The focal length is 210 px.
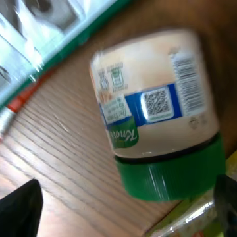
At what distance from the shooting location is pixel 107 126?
0.382 ft

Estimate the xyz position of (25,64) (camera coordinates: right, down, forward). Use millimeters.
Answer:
(-59, -34, 136)

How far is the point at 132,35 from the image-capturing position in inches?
6.35

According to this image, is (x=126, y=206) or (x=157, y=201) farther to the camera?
(x=126, y=206)

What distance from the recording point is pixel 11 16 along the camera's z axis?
0.125 m

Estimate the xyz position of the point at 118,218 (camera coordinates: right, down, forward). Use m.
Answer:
(0.000, 0.083, 0.176)

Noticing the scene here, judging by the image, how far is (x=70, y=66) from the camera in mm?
163

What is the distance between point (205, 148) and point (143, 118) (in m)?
0.035

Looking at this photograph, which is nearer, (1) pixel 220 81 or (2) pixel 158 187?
(2) pixel 158 187

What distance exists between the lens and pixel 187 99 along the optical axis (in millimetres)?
102

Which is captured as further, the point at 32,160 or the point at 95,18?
the point at 32,160

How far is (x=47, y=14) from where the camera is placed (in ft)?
0.413

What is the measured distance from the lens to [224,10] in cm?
16.0

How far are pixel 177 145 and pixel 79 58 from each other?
0.102 meters

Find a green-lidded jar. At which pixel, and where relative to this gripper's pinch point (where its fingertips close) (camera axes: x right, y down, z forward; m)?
(155, 125), offset (0.016, -0.031, 0.008)

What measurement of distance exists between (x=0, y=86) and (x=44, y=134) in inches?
1.91

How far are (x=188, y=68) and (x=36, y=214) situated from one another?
9.4 centimetres

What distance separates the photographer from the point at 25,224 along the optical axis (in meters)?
0.084
